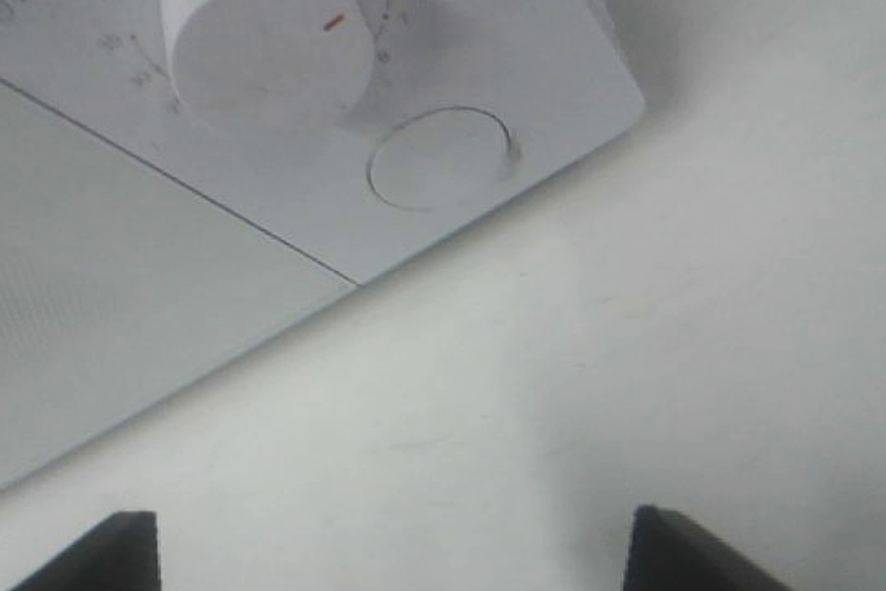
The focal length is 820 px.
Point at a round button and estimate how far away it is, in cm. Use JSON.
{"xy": [438, 155], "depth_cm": 20.1}
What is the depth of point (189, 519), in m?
0.287
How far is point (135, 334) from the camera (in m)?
0.242
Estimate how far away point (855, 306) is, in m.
0.183
